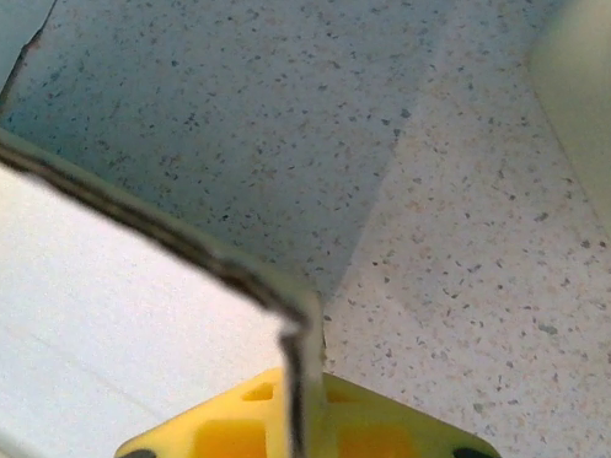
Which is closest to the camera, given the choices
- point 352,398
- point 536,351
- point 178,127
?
point 352,398

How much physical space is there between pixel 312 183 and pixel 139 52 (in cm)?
10.6

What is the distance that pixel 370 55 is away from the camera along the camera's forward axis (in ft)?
0.693

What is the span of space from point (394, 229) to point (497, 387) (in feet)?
0.261

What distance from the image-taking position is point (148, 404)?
22.5cm

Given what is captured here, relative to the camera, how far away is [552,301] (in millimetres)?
202

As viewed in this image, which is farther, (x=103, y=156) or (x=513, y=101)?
(x=103, y=156)

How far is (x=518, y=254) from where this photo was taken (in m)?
0.203

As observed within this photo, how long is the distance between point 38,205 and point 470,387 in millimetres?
217

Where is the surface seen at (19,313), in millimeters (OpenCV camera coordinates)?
(-141, 42, 233)

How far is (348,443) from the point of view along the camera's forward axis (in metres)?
0.073

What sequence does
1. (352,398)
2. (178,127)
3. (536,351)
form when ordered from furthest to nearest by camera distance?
1. (178,127)
2. (536,351)
3. (352,398)

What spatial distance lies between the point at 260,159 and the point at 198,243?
49 mm

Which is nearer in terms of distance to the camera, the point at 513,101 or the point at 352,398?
the point at 352,398

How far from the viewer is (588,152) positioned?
178mm

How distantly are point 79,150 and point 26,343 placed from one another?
0.098 m

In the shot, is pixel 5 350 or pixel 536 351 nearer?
pixel 536 351

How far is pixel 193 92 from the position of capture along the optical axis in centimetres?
22.3

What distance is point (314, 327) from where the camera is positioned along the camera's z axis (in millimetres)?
217

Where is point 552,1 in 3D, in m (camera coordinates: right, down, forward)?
(0.104, -0.096, 0.200)

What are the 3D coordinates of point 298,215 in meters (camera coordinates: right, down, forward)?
(-0.003, -0.006, 0.216)

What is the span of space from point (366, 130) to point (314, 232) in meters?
0.051

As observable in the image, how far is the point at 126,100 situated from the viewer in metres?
0.228
